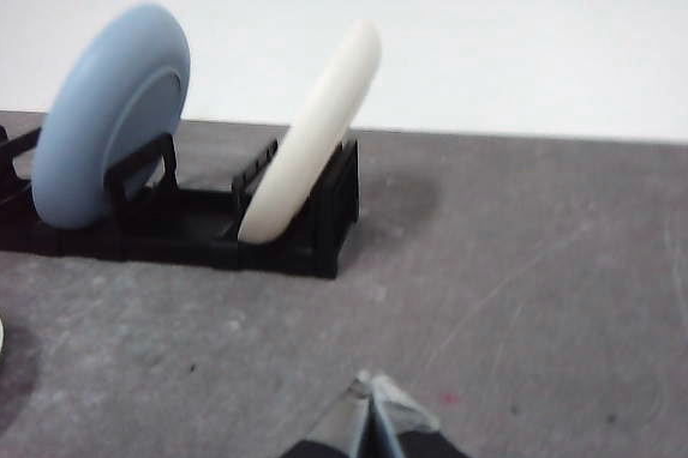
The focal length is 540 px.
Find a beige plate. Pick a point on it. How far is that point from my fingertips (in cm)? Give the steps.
Where the fingertips would meet: at (371, 390), depth: about 13.4 cm
Beige plate: at (316, 133), depth: about 33.8 cm
Forward = object depth - fingertip depth = 33.8 - 13.4 = 20.4 cm
Right of the fingertips: about -3.5 cm
Down from the fingertips: about -12.1 cm
Total distance = sqrt(forward^2 + right^2 + down^2) = sqrt(20.4^2 + (-3.5)^2 + (-12.1)^2) = 24.0 cm
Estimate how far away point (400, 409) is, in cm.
11.1
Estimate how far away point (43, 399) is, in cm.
31.6
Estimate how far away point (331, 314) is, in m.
0.39
